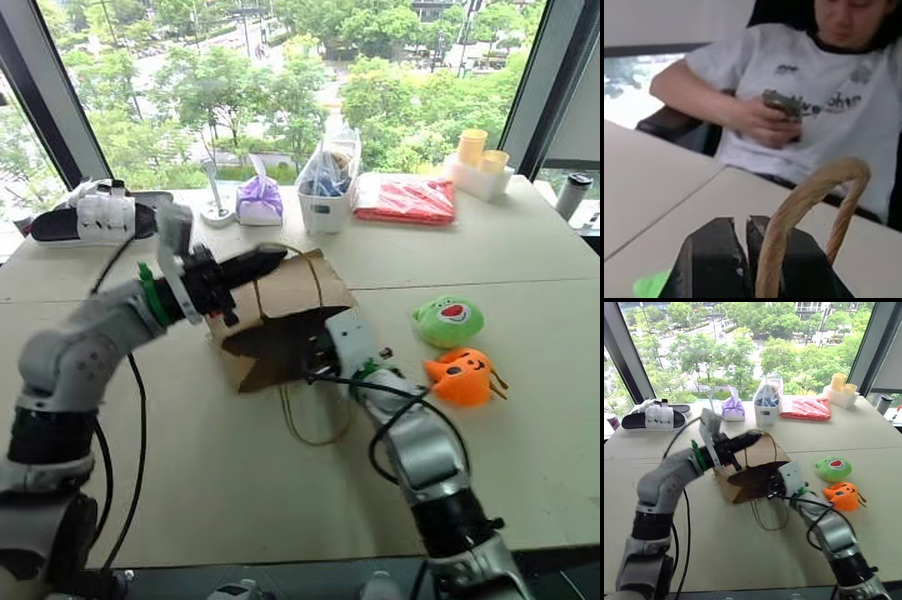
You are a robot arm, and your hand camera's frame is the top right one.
(1) Would you say pixel (741, 292) is behind pixel (830, 32), depth-wise, from the camera's view? Yes or no?
Solution: No.
(2) What's the depth to pixel (887, 57) (feet)? Roughly is fine.
Solution: About 4 feet.
(3) The person located at (830, 88): more than 9 feet from the lens or not? Yes or no?
Solution: No.
